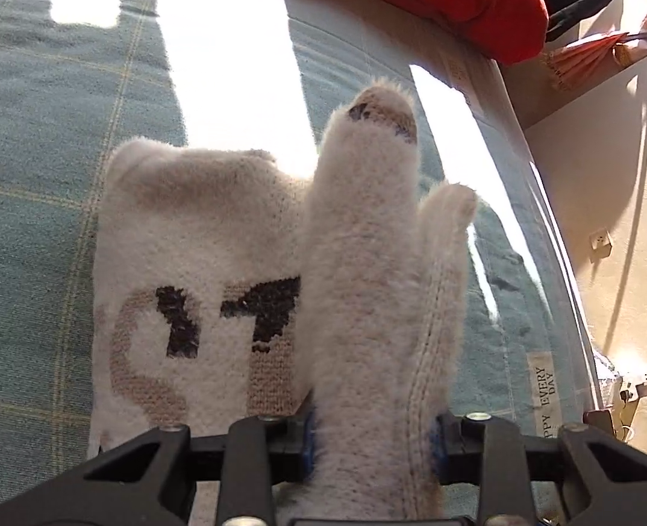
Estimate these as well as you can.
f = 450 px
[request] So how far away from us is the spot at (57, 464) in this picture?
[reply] The spot at (57, 464) sits about 22.4 centimeters away.
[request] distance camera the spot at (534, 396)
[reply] Around 52.6 centimeters.
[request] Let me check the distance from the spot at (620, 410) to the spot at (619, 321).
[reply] About 35.2 centimeters.
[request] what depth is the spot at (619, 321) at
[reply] Maybe 145.0 centimeters.
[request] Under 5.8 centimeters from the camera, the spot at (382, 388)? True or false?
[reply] False
